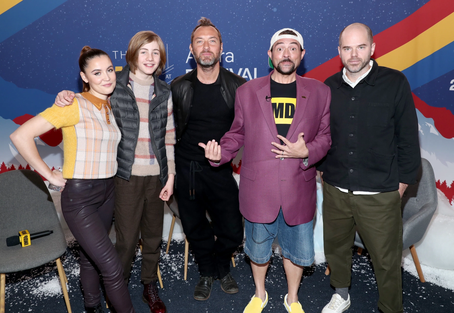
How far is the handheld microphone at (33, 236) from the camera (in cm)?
270.3
